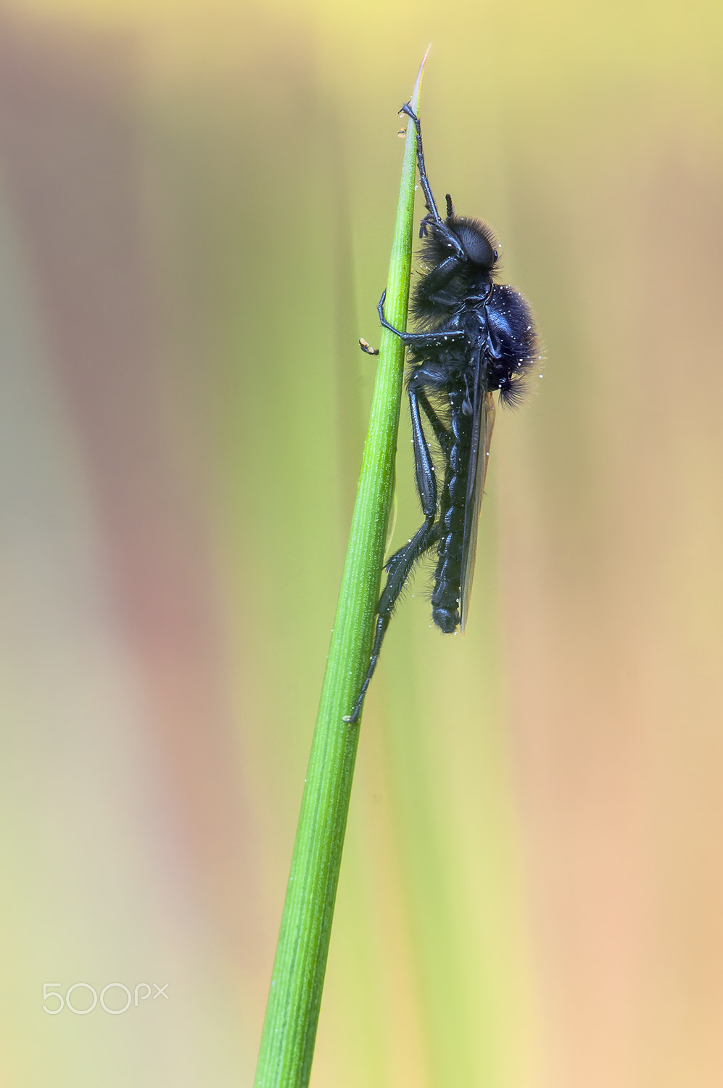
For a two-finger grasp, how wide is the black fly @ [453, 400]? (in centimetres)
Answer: Around 0.4 cm
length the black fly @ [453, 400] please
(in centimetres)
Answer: Around 1.5 cm
